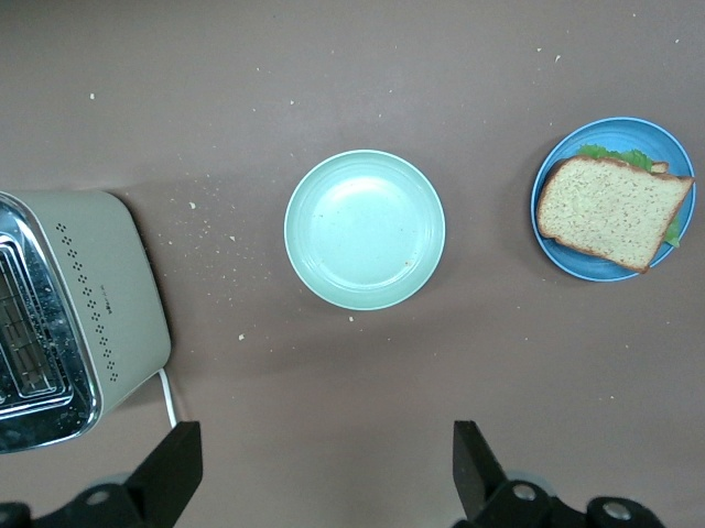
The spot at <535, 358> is 0 centimeters above the table.
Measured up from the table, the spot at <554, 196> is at 4 centimeters.
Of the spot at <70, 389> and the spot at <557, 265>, the spot at <70, 389> is higher.
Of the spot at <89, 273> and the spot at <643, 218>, the spot at <643, 218> is lower.
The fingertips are 40 centimeters off the table.
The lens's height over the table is 55 centimeters.
